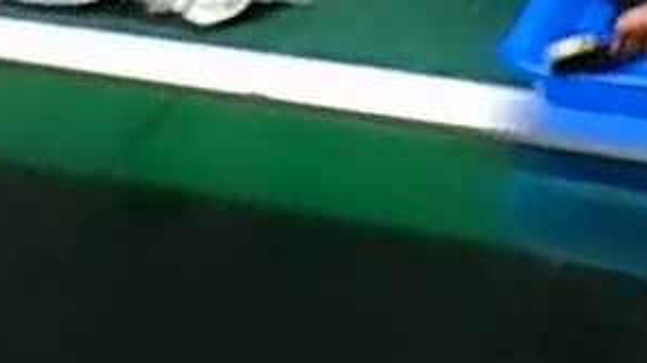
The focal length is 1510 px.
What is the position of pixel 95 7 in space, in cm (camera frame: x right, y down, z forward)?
(-12.3, -9.4, 80.5)

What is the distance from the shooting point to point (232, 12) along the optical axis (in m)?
0.795

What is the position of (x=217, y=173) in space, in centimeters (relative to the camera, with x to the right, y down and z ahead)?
(-4.9, -0.3, 70.1)

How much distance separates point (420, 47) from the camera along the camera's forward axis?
799mm

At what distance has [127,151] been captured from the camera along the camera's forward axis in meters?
0.697

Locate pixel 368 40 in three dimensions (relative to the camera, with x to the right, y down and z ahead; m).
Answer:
(0.024, -0.075, 0.799)

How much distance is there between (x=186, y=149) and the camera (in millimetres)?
701

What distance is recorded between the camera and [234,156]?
2.311 feet

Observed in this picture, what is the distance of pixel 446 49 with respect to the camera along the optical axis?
0.801 metres

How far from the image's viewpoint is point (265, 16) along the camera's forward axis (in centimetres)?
79.8

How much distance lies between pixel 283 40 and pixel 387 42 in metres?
0.055

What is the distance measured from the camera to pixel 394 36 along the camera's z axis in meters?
0.800

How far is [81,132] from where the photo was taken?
0.710 metres
